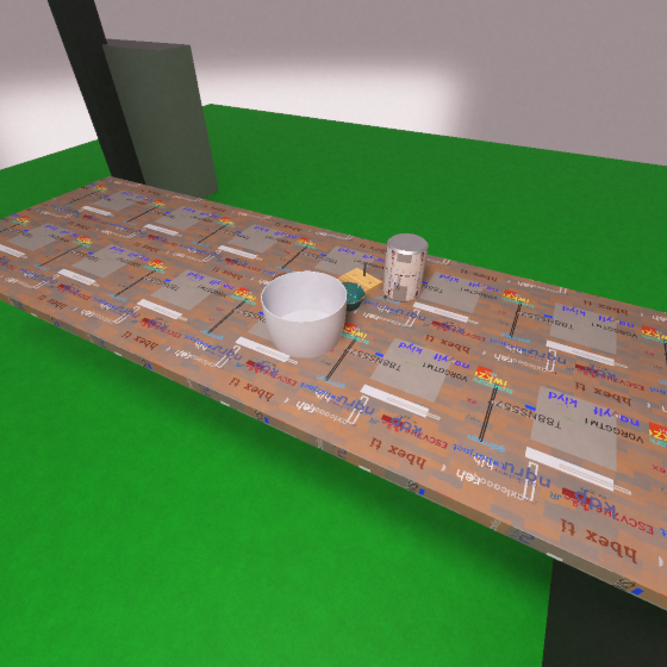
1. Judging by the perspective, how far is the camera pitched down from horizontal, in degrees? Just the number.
42
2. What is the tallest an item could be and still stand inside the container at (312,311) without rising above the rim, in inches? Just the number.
3.1
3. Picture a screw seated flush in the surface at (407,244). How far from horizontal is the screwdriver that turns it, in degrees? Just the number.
90
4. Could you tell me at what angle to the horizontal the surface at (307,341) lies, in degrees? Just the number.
85
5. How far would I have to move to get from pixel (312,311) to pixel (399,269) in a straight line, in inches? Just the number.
6.9
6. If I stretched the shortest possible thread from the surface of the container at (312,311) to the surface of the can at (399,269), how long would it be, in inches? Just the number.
4.5
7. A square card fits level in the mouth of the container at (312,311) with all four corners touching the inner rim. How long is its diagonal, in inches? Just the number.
5.3
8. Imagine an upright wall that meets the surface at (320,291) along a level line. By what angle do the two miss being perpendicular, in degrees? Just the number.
86
